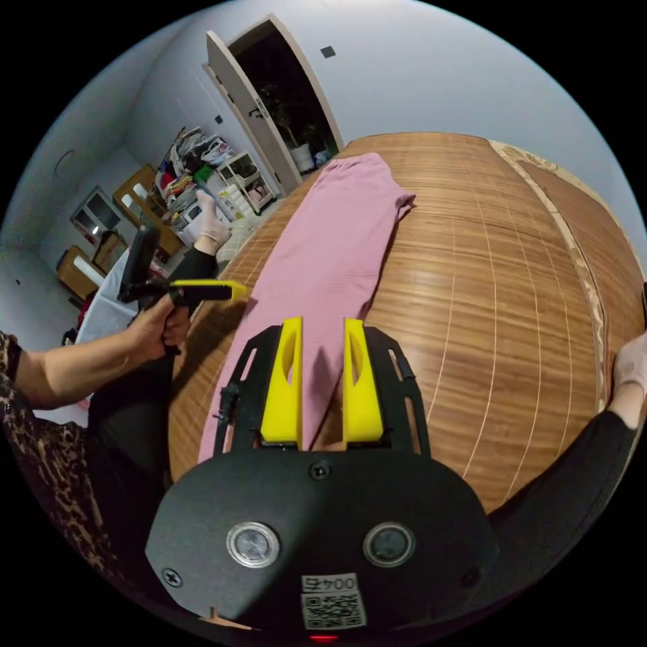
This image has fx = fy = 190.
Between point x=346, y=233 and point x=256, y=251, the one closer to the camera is point x=346, y=233.
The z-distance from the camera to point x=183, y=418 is 11.2 inches.
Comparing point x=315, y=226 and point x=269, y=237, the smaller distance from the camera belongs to point x=315, y=226.
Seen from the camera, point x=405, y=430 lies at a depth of 2.4 inches.
